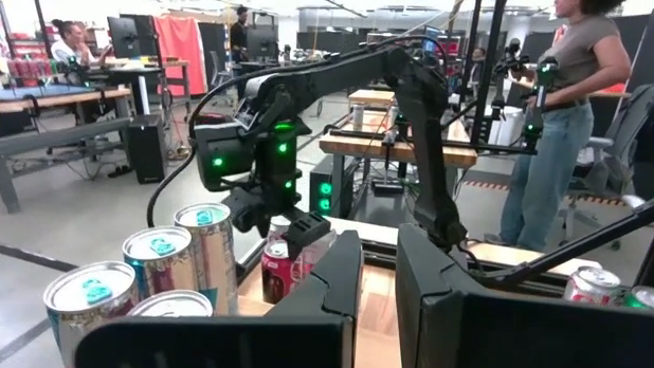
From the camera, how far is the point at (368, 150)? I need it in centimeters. 174.0 cm
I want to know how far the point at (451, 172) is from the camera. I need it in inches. 65.7 in
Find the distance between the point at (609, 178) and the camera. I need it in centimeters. 230.9 cm
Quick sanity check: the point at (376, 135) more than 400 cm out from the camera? no
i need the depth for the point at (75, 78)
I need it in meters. 3.294 m
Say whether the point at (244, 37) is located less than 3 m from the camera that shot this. no
